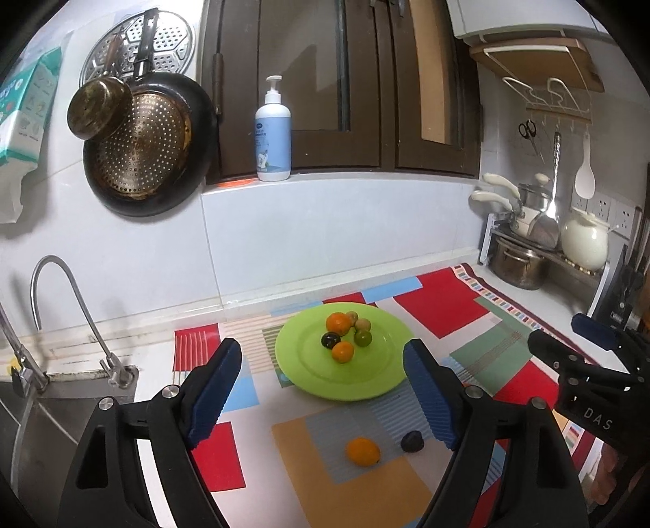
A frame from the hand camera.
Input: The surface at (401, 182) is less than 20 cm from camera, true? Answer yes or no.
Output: no
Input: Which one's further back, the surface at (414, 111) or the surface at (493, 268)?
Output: surface at (493, 268)
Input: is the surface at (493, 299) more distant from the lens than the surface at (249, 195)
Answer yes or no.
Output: yes
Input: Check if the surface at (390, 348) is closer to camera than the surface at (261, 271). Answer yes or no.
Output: yes
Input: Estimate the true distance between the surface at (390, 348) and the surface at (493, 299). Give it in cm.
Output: 33.4
